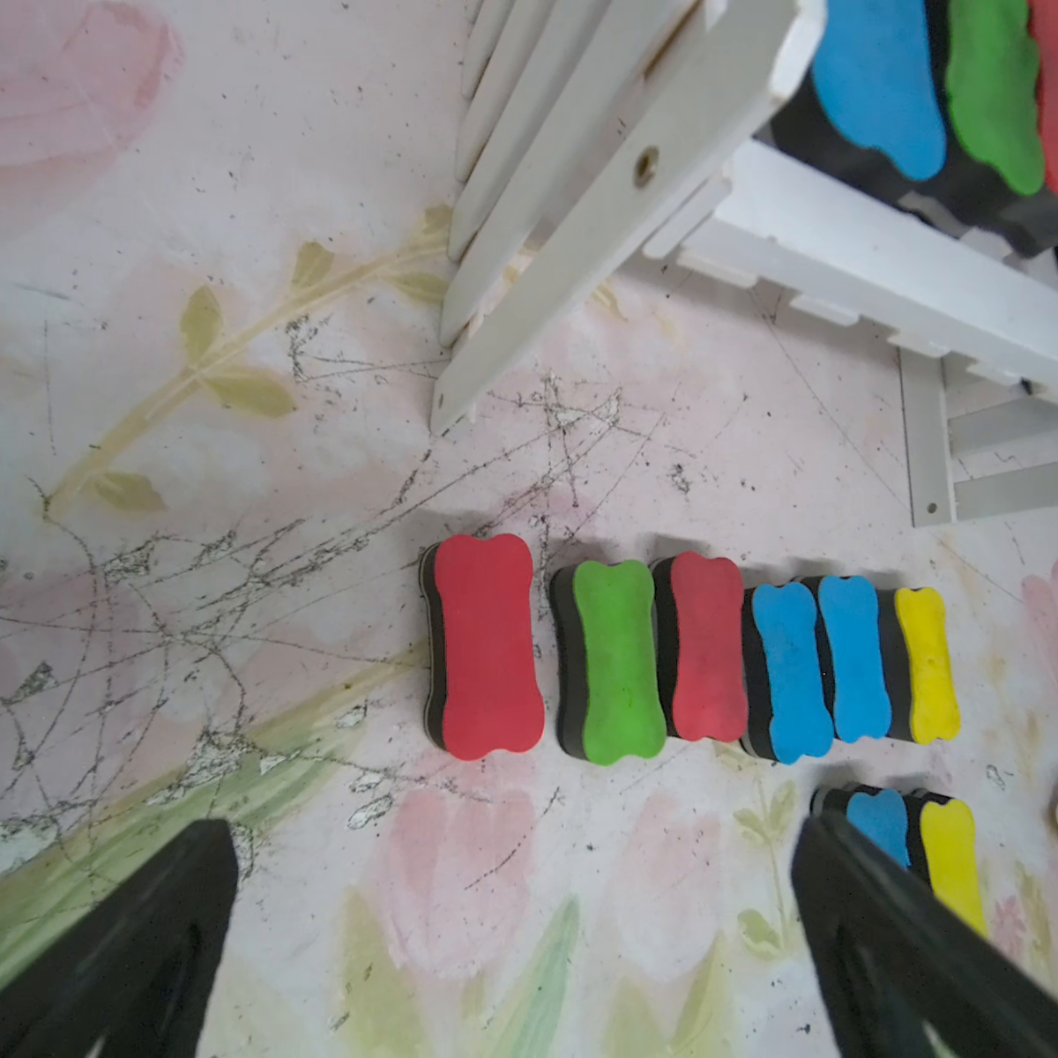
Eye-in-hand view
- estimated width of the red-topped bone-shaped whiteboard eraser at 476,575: 3.5 cm
